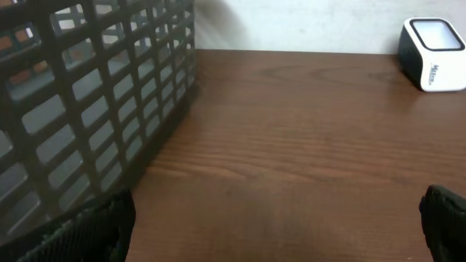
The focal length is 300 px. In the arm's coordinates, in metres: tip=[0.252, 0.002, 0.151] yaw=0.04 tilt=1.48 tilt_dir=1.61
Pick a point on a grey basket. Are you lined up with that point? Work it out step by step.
Grey basket: at (89, 61)
Spot straight below the gripper: below the picture
Error right in the picture ≈ -0.127 m
Error up in the picture ≈ 0.120 m
Picture right, in the arm's axes = (cos(yaw), sin(yaw)) = (cos(0.04), sin(0.04)) = (0.999, 0.040)
Picture up, in the arm's axes = (-sin(yaw), cos(yaw)) = (-0.040, 0.999)
Move = error right × picture right + error up × picture up = -0.127 × (0.999, 0.040) + 0.120 × (-0.040, 0.999) = (-0.132, 0.115) m
New position = tip + move = (0.252, 0.002) + (-0.132, 0.115) = (0.120, 0.117) m
Distance to move = √((-0.132)² + 0.115²) = 0.175 m
Lined up (within 0.02 m)? 0.175 ≥ 0.02, so no
